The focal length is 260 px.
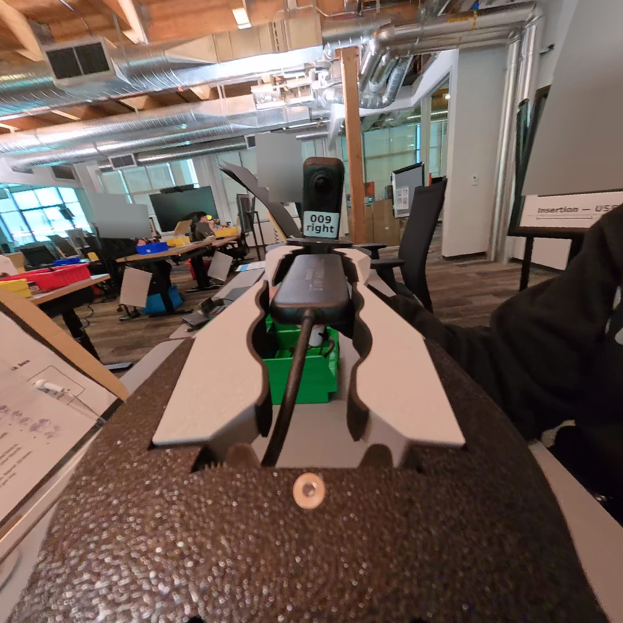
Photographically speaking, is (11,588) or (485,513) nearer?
(485,513)

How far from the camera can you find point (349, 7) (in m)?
2.970

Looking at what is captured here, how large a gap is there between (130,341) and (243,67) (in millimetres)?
3272

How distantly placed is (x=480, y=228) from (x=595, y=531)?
435.3 cm

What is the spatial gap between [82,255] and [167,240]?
238.2cm

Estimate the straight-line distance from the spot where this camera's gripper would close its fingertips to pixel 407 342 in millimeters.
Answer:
73

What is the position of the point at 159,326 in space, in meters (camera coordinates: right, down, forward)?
(-1.733, 0.176, 2.980)

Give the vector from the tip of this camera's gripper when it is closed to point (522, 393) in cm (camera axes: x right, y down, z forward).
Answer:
(25.9, 11.5, 16.8)

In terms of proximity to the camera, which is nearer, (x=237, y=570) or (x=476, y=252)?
(x=237, y=570)

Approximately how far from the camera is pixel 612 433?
0.274m

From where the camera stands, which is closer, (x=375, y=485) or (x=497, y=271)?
(x=375, y=485)

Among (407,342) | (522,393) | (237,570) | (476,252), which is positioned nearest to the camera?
(237,570)

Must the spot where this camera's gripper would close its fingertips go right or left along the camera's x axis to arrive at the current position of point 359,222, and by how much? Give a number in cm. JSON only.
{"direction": "right", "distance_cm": 72.6}

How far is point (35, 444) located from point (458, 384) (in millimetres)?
384

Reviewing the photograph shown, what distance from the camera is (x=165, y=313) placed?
3361 mm

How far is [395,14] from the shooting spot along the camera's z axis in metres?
2.711

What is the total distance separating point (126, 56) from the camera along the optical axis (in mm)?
2743

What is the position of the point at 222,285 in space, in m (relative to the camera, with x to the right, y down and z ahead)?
(-1.507, -0.436, 4.422)

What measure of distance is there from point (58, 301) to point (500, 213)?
15.071 feet

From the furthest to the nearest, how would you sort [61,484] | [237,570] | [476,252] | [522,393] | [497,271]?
[476,252] > [497,271] > [522,393] > [61,484] > [237,570]

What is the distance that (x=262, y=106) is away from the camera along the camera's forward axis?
15.641 feet

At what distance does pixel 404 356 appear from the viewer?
3.41 inches

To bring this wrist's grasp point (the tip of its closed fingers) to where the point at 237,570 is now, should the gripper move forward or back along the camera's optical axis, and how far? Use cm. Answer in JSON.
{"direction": "back", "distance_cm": 11.2}

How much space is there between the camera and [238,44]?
109.71 inches

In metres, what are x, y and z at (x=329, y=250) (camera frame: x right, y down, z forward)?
(0.018, -0.062, 0.266)

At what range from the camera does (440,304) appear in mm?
2567

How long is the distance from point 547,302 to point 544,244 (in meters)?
3.557
